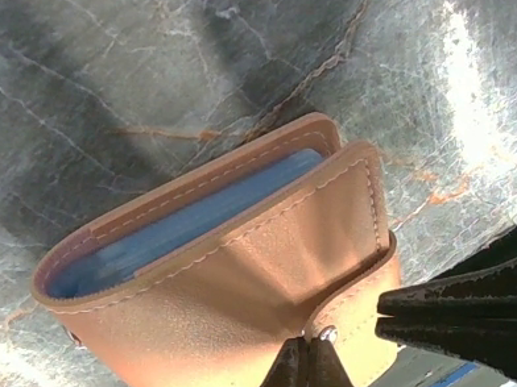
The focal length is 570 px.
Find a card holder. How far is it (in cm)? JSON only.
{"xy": [242, 261], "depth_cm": 12.5}
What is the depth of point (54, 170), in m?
0.109
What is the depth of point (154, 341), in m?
0.130
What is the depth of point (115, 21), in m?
0.095
